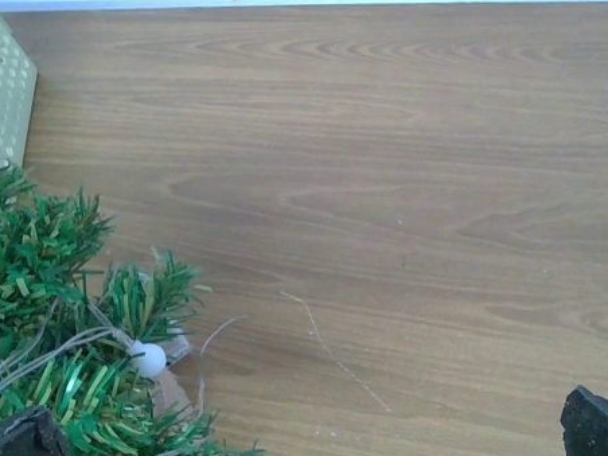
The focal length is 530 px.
additional distance the surface at (x=413, y=98) beyond the surface at (x=459, y=215) (centimetres): 6.3
the surface at (x=205, y=139) range from camera (centimetres): 48.2
nearer the camera, the surface at (x=2, y=435) or the surface at (x=245, y=112): surface at (x=2, y=435)
estimated 3D distance, the surface at (x=459, y=215) to the surface at (x=2, y=435) (centimetres): 35.3
